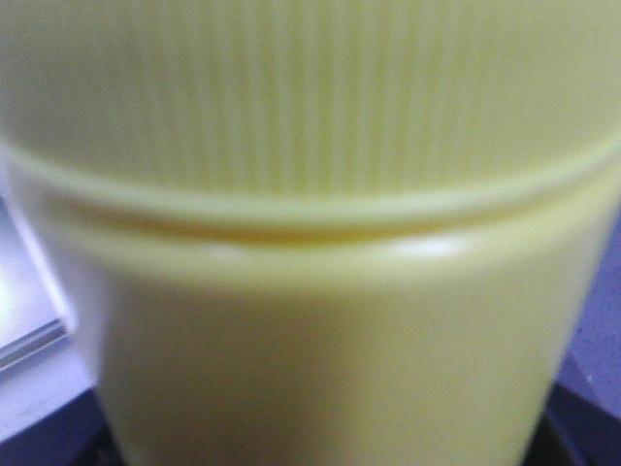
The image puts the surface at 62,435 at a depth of six centimetres.
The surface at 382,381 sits seven centimetres from the camera.
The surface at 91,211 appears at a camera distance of eight centimetres.
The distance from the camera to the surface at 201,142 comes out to seven centimetres.
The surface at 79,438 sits six centimetres from the camera.
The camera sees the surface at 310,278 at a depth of six centimetres.
